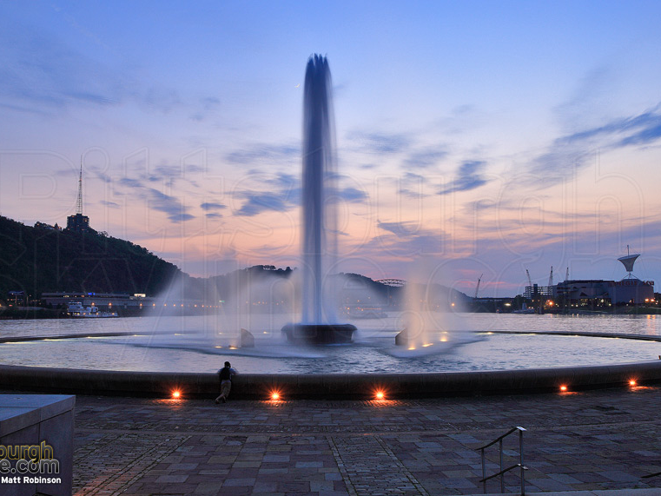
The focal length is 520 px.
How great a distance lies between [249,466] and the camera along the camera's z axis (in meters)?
7.30

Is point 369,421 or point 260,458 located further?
point 369,421

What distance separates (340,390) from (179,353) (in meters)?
15.0

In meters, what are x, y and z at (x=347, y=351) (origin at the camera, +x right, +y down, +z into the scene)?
(0.81, 4.88, 24.58)

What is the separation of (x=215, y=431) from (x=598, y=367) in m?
9.94

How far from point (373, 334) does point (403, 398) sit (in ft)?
93.3

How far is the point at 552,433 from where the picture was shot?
30.4ft

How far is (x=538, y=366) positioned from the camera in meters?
19.3

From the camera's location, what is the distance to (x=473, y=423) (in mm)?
9934

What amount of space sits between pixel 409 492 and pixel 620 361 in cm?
1795

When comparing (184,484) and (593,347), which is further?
(593,347)

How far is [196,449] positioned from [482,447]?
433 cm

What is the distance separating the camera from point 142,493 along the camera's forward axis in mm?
6188

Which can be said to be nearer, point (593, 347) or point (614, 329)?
point (593, 347)

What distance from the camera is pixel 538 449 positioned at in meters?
8.23

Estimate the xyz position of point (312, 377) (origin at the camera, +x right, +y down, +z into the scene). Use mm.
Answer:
(-429, 3008, 12071)

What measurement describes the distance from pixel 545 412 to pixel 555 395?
7.03 feet

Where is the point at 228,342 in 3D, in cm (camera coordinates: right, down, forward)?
(-619, 571, 3121)

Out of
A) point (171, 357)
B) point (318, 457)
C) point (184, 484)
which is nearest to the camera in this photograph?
point (184, 484)

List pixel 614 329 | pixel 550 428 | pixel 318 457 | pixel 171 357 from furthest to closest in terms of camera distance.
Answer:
pixel 614 329
pixel 171 357
pixel 550 428
pixel 318 457

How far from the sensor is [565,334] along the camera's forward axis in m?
37.2

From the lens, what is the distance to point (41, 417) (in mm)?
5348

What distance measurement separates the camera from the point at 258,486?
6.51 meters
